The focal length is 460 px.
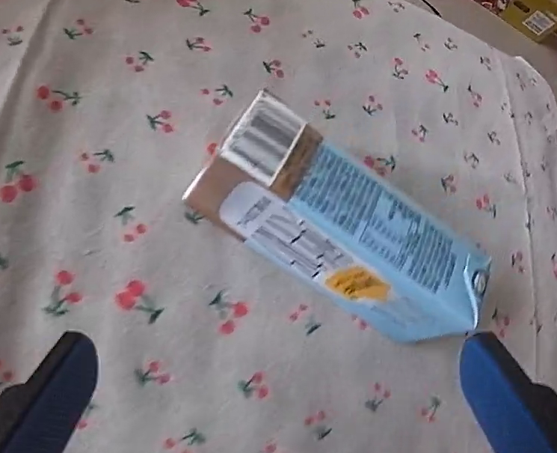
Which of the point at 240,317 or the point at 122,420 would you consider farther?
the point at 240,317

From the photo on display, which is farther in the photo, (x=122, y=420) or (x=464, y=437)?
(x=464, y=437)

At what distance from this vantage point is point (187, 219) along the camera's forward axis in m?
0.184

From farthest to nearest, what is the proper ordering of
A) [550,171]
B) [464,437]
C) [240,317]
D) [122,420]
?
[550,171] > [464,437] > [240,317] > [122,420]

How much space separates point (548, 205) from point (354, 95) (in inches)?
6.67

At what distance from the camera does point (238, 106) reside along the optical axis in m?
0.209

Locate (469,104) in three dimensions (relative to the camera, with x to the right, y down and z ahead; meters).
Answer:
(0.127, -0.080, 0.280)

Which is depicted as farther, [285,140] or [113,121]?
[113,121]

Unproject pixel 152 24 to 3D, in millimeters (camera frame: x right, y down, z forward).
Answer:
(-61, -98, 203)

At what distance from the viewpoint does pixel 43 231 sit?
15.7 centimetres

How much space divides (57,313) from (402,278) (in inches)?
4.93

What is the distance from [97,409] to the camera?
0.148 meters

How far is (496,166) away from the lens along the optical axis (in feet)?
0.893

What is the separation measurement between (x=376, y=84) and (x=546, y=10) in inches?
41.76

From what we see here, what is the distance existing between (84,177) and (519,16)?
3.923 feet

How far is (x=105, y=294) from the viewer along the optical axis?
162 mm

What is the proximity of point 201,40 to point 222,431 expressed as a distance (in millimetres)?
177

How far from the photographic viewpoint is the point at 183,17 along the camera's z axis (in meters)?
0.211

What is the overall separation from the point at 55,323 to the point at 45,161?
0.207 ft

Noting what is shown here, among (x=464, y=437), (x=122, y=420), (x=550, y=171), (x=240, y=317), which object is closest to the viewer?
(x=122, y=420)

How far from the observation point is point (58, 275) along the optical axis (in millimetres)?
156

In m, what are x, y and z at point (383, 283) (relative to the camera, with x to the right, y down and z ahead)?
(0.039, 0.021, 0.165)

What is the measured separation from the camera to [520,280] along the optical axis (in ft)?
0.829
